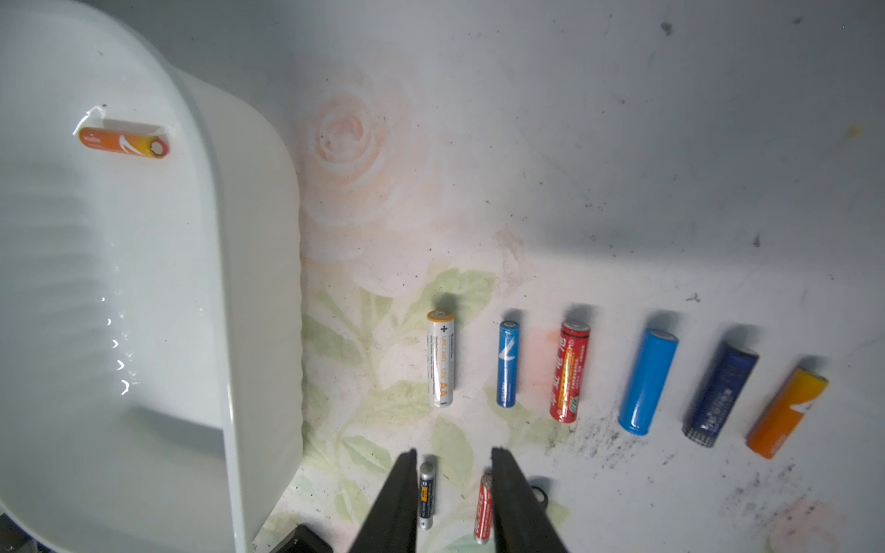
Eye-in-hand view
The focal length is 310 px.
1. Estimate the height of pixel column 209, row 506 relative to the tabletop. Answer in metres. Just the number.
0.028
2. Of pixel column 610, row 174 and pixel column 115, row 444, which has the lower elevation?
pixel column 610, row 174
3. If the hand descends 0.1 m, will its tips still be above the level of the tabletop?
No.
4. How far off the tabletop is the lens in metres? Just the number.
0.156
